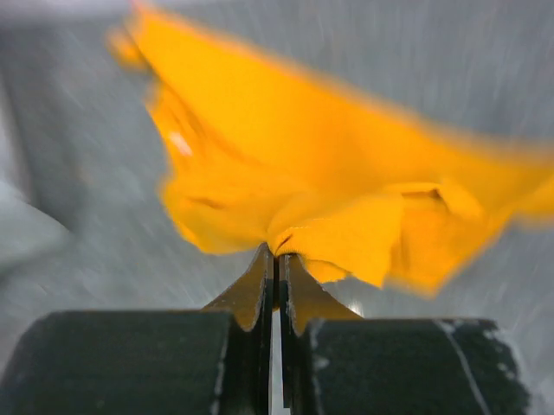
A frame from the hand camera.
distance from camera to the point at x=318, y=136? 398 mm
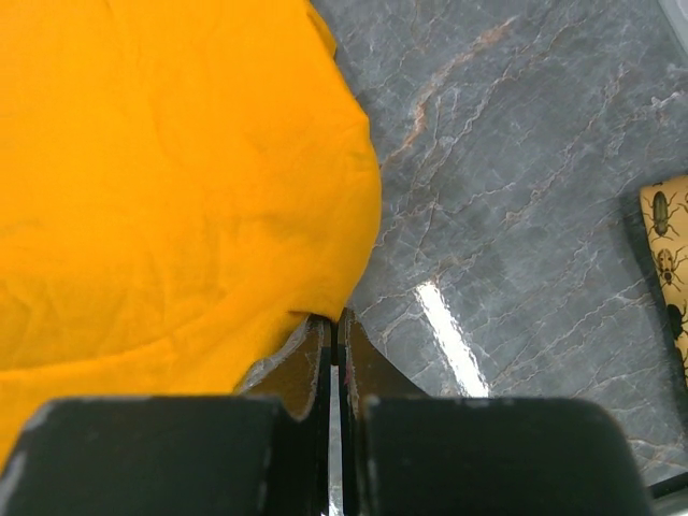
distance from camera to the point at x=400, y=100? 309 mm
